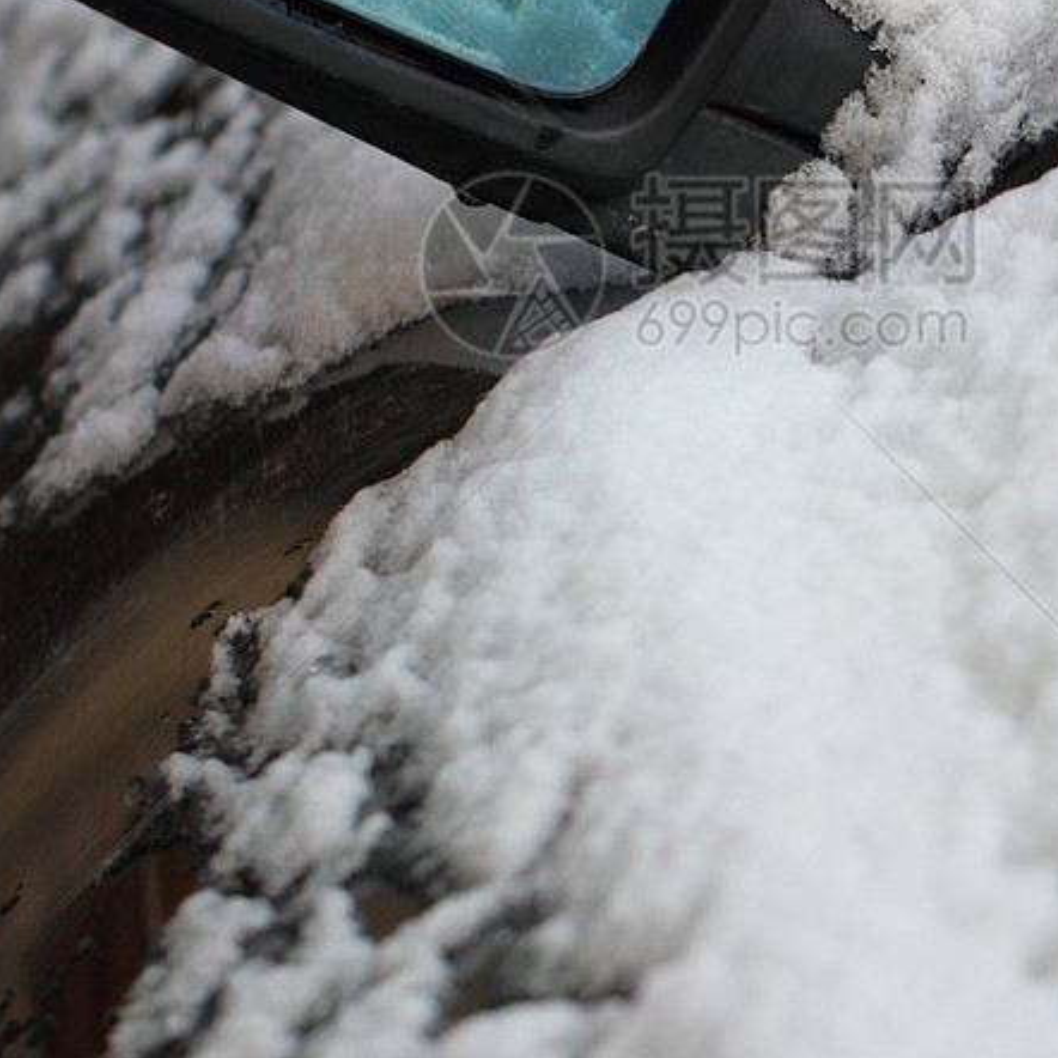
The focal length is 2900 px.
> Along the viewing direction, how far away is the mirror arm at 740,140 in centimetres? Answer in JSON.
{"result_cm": 60.8}
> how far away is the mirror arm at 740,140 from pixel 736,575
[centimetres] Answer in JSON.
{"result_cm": 12.8}
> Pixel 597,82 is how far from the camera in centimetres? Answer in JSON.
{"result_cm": 60.9}
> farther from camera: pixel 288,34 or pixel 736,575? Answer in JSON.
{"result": "pixel 288,34"}
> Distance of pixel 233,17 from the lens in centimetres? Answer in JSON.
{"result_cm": 58.4}
